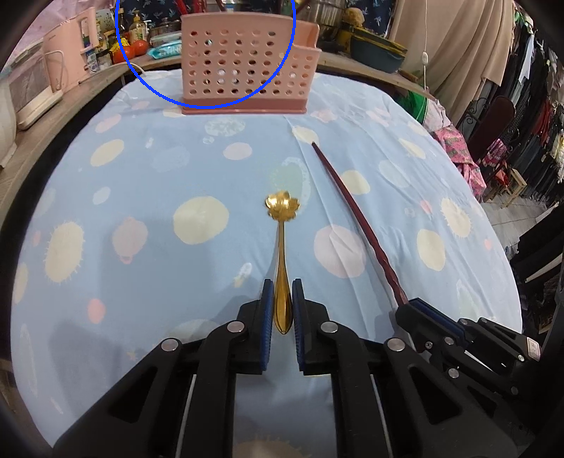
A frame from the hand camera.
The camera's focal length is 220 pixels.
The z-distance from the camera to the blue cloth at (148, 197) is 16.9 centimetres.
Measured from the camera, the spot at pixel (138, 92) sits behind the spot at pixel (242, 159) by 7.7 centimetres.
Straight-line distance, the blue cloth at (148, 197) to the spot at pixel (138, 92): 30.5 centimetres.
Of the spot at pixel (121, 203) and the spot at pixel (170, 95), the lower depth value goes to the spot at pixel (121, 203).
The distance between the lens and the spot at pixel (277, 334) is 12.8 centimetres.
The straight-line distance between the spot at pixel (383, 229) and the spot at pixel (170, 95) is 37.9 centimetres.
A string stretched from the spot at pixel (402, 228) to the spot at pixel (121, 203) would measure 27.2 centimetres.
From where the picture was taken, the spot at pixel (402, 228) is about 19.2 centimetres away.
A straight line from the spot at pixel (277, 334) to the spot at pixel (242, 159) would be 16.5 centimetres long.
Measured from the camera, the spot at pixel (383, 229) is 18.8 centimetres away.
